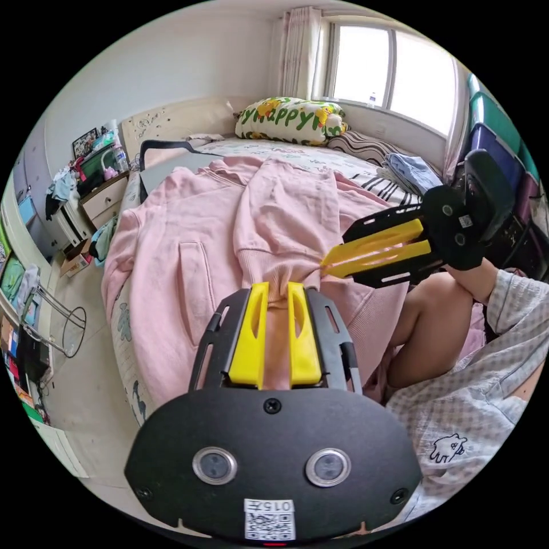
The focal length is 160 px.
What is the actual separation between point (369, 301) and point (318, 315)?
133mm

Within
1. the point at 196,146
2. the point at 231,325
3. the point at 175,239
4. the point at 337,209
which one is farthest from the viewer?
the point at 196,146

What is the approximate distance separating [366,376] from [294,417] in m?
0.164

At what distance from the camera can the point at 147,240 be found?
207 millimetres

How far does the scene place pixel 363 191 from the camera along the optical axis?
15.46 inches

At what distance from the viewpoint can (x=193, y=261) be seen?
18.9 cm

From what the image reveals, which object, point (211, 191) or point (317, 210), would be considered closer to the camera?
point (317, 210)

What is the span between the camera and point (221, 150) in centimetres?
90.0

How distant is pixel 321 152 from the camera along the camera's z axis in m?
0.855

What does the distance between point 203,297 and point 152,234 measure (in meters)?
0.182

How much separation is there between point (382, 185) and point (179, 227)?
0.703 metres

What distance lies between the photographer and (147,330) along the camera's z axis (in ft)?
0.412

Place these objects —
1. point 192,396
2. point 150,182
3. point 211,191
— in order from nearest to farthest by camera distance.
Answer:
point 192,396
point 211,191
point 150,182

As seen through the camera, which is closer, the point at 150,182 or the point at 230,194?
the point at 230,194

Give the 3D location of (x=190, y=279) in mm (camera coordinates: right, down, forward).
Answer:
(-101, 0, 172)

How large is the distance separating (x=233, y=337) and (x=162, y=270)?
168mm

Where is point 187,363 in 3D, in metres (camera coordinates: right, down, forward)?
(-0.085, 0.079, 0.125)

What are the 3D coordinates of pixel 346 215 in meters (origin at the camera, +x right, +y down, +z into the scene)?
(0.133, -0.121, 0.277)

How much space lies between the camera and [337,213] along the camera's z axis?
27.1cm

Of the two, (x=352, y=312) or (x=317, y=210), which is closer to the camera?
(x=352, y=312)

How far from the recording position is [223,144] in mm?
1070

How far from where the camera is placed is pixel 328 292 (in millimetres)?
189

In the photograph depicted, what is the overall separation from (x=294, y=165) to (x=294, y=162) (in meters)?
0.218
